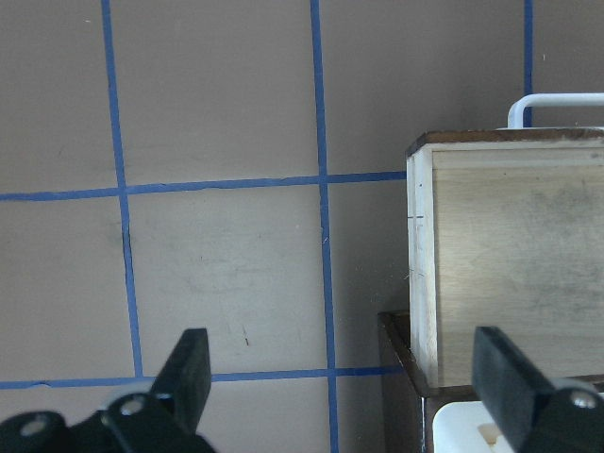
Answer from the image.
Give me the depth of the surface at (477, 362). Use a full sentence.
Answer: As far as I can tell, the surface at (477, 362) is 5 inches from the camera.
The surface at (477, 362) and the drawer at (500, 264): distance? Use a full sentence.
Answer: The actual distance between the surface at (477, 362) and the drawer at (500, 264) is close to 12 inches.
Let me check the distance from the surface at (507, 430) to the surface at (147, 276). Use a full sentence.
Answer: Going straight from the surface at (507, 430) to the surface at (147, 276) covers 19 inches.
Camera distance of the drawer at (500, 264)? Use a full sentence.
Answer: The distance between the lens and the drawer at (500, 264) is 16 inches.
Tell which is farther away: the surface at (321, 269) or the surface at (507, 430). Use a full sentence.
Answer: Out of the surface at (321, 269) and the surface at (507, 430), the one further from the camera is the surface at (321, 269).
